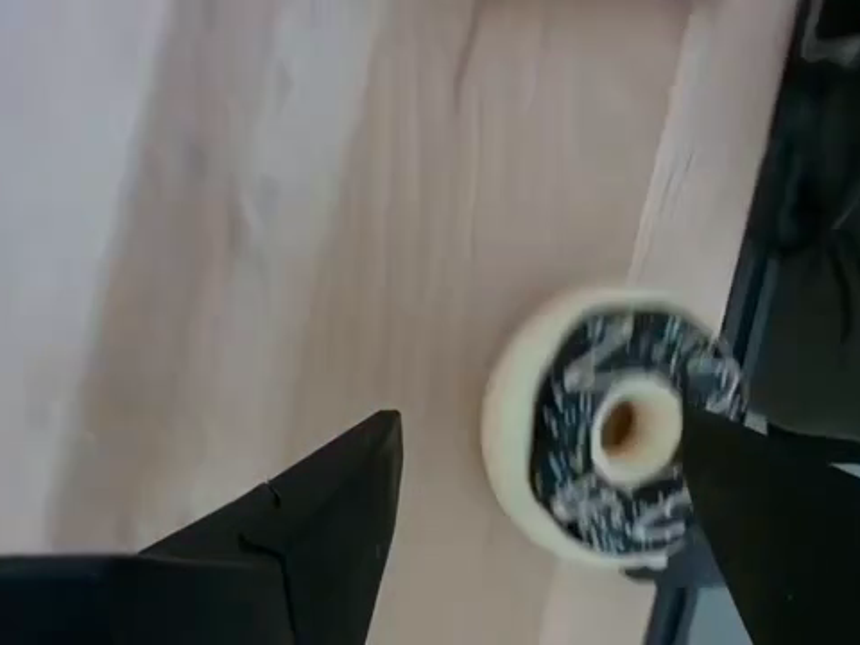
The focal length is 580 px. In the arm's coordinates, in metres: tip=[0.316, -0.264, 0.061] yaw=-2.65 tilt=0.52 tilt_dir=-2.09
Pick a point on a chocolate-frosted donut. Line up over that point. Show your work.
Chocolate-frosted donut: pixel (611, 430)
Spot straight below the gripper: (426, 379)
Error right in the image: about 0.044 m
Error up in the image: about -0.013 m
Image right, in the arm's axes = (cos(yaw), sin(yaw)) = (cos(-2.65), sin(-2.65)) = (-0.882, -0.472)
Image up, in the arm's axes = (-sin(yaw), cos(yaw)) = (0.472, -0.882)
Move = error right * image right + error up * image up = 0.044 * (-0.882, -0.472) + (-0.013) * (0.472, -0.882) = (-0.045, -0.009) m
New position = tip + move = (0.316, -0.264) + (-0.045, -0.009) = (0.271, -0.273) m
Distance to move = sqrt((-0.045)^2 + (-0.009)^2) = 0.046 m
Lined up before moving (within 0.02 m)? 0.046 >= 0.02, so no
